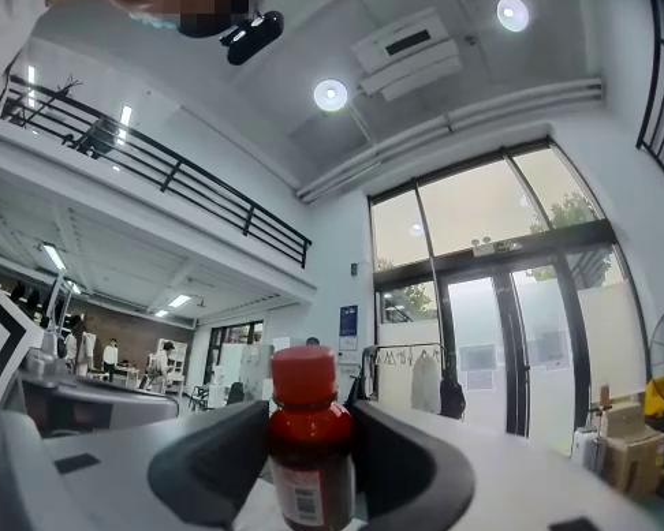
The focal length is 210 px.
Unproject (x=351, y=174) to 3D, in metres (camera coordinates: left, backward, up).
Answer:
(-0.387, -3.844, 1.732)

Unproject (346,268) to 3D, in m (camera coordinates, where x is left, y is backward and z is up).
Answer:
(-0.234, -3.363, -0.042)

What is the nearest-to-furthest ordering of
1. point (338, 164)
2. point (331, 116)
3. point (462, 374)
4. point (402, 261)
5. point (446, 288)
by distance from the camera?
1. point (462, 374)
2. point (446, 288)
3. point (402, 261)
4. point (331, 116)
5. point (338, 164)

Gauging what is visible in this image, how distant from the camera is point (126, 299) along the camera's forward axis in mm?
4276

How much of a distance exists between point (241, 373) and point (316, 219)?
3.43 meters

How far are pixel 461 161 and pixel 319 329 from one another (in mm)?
3775

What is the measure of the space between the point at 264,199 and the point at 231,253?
1473 mm

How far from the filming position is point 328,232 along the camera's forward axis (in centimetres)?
400.1

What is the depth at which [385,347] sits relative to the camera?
2.42 meters

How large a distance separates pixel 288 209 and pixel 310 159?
1489 millimetres

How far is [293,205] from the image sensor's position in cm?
421.0

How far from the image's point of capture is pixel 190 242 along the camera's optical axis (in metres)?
2.10

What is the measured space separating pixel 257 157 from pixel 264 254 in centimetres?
220.0

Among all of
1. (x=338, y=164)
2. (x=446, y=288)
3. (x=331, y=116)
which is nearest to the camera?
(x=446, y=288)

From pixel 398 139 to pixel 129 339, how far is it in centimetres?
823.1

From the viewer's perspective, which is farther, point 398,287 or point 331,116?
point 331,116

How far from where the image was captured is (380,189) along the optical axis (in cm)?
398.0

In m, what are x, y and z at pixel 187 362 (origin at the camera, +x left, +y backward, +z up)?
(4.705, -5.280, -3.056)

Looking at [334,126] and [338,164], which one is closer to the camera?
[334,126]

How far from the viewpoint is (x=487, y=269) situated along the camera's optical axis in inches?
93.70

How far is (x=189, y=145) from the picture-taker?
8.555 feet

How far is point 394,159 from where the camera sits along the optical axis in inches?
142.36

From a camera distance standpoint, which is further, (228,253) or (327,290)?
(327,290)
